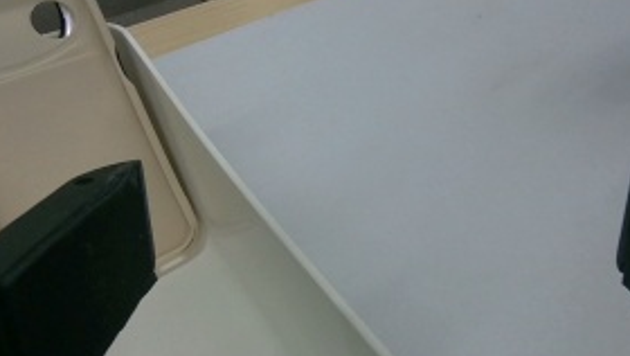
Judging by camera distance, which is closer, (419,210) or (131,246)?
(131,246)

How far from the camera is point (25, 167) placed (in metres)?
0.23

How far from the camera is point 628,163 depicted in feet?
1.00

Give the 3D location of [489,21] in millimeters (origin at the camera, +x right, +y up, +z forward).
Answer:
(160, 143, 428)

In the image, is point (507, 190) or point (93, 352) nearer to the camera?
point (93, 352)

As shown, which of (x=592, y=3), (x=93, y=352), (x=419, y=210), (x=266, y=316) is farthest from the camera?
(x=592, y=3)

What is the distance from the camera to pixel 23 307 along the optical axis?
0.06 metres

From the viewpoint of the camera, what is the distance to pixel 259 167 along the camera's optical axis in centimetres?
31.1

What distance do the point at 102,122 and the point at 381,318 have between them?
16.5cm

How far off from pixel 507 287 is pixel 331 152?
13.4cm

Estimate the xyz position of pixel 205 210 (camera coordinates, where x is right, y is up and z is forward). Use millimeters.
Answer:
(-53, -15, 243)

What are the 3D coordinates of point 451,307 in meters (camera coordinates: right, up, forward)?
(0.068, -0.064, 0.244)

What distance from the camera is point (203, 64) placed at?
39.0 cm

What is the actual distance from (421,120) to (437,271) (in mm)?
122

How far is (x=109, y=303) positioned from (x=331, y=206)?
21.2 cm

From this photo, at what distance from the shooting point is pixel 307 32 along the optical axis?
41.9 cm

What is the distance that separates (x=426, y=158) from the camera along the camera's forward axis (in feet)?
1.03

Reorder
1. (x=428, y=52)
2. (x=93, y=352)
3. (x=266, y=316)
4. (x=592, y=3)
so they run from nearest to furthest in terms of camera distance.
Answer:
(x=93, y=352)
(x=266, y=316)
(x=428, y=52)
(x=592, y=3)

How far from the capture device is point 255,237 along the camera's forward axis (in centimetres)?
18.1

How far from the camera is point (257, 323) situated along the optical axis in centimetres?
23.9

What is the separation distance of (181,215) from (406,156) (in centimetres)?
14.3

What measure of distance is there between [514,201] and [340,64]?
17.5cm

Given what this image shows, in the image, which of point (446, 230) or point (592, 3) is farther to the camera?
point (592, 3)
